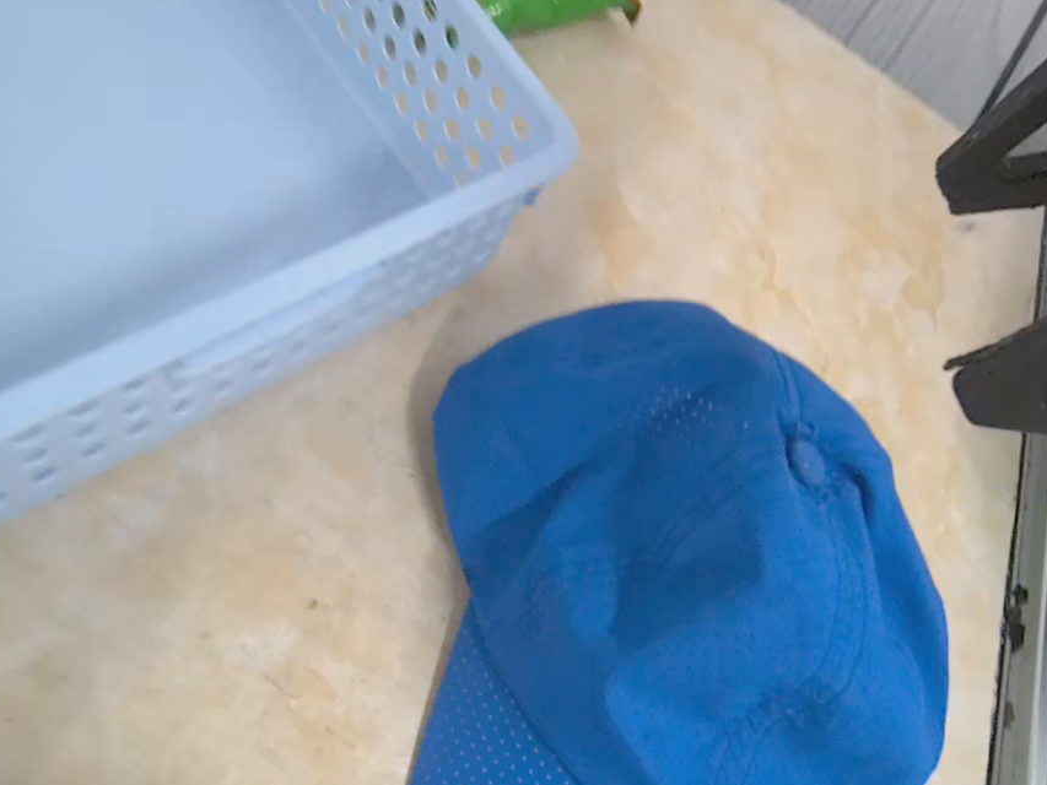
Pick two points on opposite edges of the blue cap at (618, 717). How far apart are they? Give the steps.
Physical size ~ 16.5 cm
Opposite edges: (436, 701), (939, 747)
Size in the image = sqrt((939 - 436)**2 + (747 - 701)**2) = 505 px
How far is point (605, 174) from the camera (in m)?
0.406
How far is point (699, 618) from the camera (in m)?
0.237
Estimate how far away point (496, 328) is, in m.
0.347
